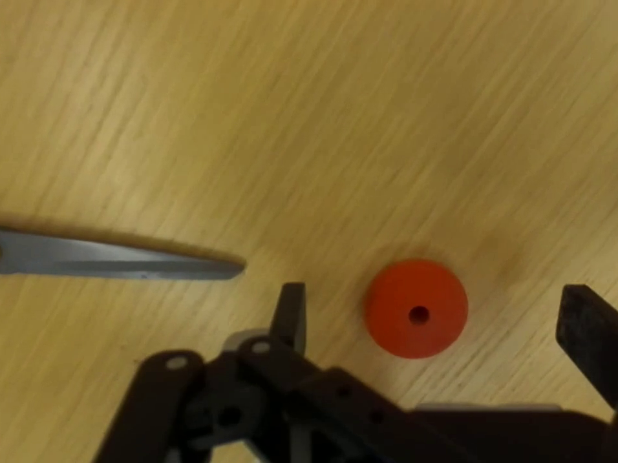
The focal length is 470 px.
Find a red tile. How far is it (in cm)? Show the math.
Position in the image: (415, 303)
Edge pixels: (362, 308), (468, 308)
Apparent span = 468 - 362 = 106 px
Physical span ≈ 3.7 cm
Distance = focal length * physical span / apparent span = 470 * 3.7 / 106 = 16.4 cm
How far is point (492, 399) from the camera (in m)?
0.193
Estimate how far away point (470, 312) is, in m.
0.180
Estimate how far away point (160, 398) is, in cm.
9.6
